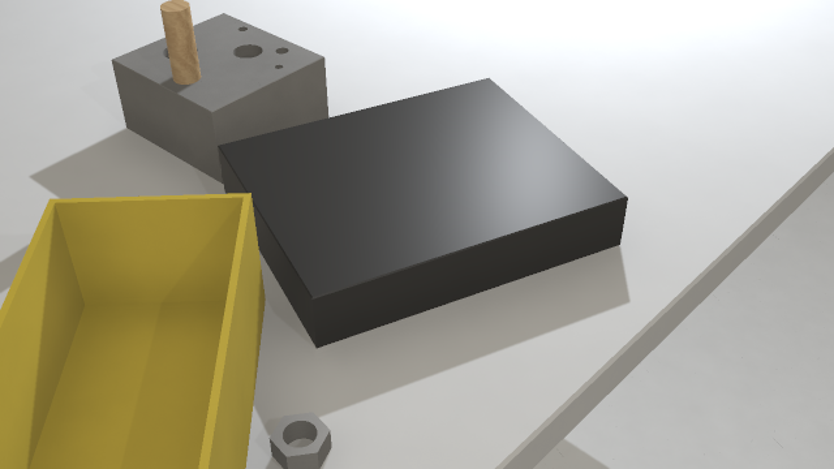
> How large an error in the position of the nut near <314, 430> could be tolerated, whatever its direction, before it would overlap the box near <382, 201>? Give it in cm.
5.7 cm
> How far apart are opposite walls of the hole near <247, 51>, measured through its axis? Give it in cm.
2.2 cm
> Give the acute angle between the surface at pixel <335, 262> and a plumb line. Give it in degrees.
90°
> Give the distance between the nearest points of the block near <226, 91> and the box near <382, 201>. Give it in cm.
1.0 cm
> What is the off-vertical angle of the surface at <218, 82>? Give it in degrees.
90°
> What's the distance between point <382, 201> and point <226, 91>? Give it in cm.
14.8 cm
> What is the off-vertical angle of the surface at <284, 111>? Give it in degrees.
0°
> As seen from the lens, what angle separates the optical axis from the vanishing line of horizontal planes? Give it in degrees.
38°
